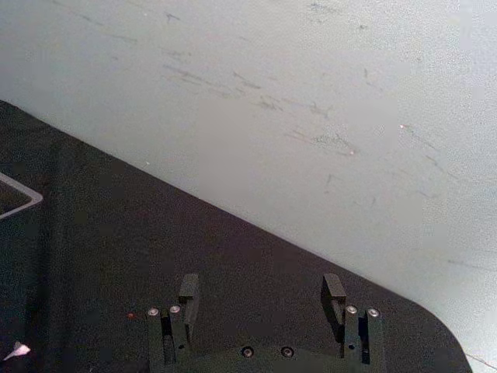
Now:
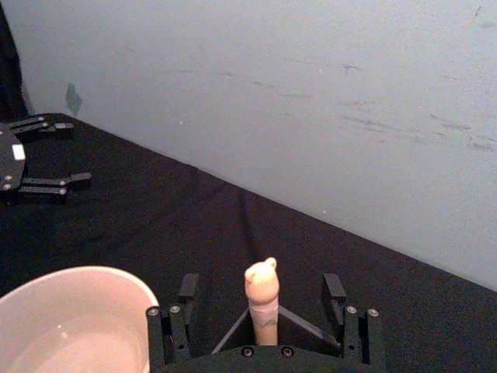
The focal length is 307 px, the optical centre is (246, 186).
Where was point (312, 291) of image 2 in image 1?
[105, 222]
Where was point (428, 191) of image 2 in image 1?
[231, 144]
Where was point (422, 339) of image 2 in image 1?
[199, 266]
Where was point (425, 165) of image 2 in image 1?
[229, 119]
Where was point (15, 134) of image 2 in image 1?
out of view
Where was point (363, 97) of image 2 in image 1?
[181, 48]
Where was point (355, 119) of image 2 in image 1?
[174, 68]
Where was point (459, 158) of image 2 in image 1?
[253, 115]
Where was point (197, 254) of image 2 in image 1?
out of view
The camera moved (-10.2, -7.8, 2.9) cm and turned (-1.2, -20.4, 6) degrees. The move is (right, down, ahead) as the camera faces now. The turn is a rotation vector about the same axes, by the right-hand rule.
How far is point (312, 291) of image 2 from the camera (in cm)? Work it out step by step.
In image 1: (105, 222)
Lens distortion: small
With the camera's turn undone = (105, 222) rotated by (1.2, 20.4, -6) degrees = (227, 220)
Shift in x = 227 − 312 = -85 px
Pixels from centre = 227 − 246 = -19 px
Depth = (focal length × move right − pixels from centre × move ahead) ÷ shift = (307 × (-10.2) − (-19) × 2.9) ÷ (-85) = (-3131.4 − (-55.1)) ÷ (-85) = -3076.3 ÷ (-85) = 36.2 cm
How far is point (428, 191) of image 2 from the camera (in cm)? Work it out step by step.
In image 1: (231, 144)
Lens distortion: small
With the camera's turn undone = (231, 144) rotated by (1.2, 20.4, -6) degrees = (338, 131)
Shift in x = 338 − 428 = -90 px
Pixels from centre = 338 − 246 = 92 px
Depth = (focal length × move right − pixels from centre × move ahead) ÷ shift = (307 × (-10.2) − 92 × 2.9) ÷ (-90) = (-3131.4 − 266.8) ÷ (-90) = -3398.2 ÷ (-90) = 37.8 cm
